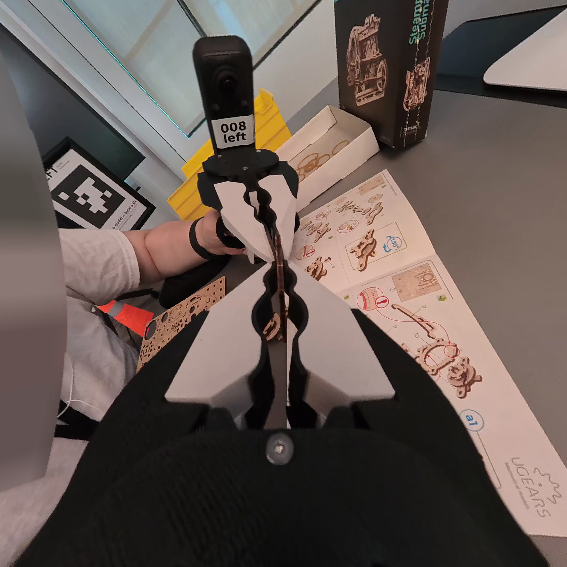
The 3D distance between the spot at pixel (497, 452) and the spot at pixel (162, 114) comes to 317.5 centimetres.
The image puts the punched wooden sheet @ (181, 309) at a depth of 34.2 centimetres.
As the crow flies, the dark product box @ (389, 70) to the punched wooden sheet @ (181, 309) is 36.9 centimetres.
